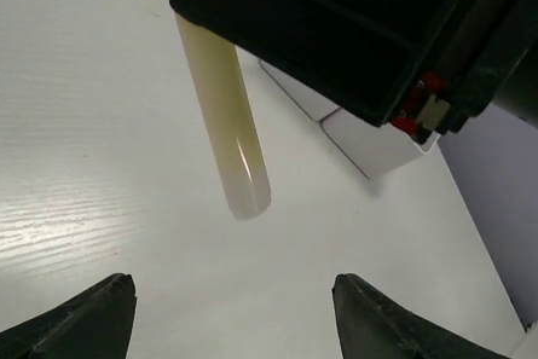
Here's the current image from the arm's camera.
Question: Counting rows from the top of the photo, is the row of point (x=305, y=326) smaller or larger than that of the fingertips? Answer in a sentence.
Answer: The row number is larger for point (x=305, y=326).

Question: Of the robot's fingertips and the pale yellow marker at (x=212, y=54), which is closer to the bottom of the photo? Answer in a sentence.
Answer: The robot's fingertips are closer to the bottom edge than the pale yellow marker at (x=212, y=54).

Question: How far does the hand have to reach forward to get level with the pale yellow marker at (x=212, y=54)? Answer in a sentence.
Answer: To be level with the pale yellow marker at (x=212, y=54), the gripper must still advance 7 cm.

